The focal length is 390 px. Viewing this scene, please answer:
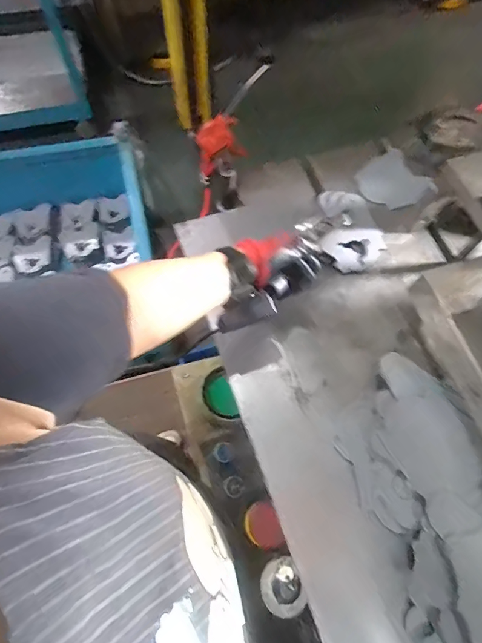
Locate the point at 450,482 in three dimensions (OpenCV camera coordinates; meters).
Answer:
(0.243, 0.187, 0.453)

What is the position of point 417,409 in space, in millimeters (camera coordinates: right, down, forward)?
(218, 109, 482)

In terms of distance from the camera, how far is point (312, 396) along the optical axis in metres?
0.560

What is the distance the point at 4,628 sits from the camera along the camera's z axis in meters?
0.150

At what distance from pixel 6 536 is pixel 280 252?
404mm

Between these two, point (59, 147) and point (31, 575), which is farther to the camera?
point (59, 147)

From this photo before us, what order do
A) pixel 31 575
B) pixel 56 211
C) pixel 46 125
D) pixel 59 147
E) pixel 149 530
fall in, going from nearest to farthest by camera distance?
pixel 31 575 → pixel 149 530 → pixel 59 147 → pixel 56 211 → pixel 46 125

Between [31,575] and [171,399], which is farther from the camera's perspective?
[171,399]

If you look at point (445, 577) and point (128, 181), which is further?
point (128, 181)

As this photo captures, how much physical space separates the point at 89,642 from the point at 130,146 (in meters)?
1.555

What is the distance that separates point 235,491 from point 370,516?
19.0 centimetres

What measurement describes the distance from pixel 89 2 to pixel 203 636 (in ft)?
9.448

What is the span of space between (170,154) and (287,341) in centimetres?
156.2

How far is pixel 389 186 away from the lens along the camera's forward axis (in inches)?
29.02

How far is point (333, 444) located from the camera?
526mm

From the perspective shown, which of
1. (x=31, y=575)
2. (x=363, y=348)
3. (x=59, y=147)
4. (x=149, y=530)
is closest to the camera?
(x=31, y=575)

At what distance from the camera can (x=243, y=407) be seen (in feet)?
1.839

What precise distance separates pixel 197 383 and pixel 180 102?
472mm

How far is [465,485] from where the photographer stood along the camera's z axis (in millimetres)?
456

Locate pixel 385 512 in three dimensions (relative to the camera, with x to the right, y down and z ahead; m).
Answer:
(0.177, 0.234, 0.480)

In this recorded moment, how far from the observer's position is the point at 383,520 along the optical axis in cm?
47.9

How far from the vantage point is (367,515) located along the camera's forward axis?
1.604 feet

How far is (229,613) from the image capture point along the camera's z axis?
290mm
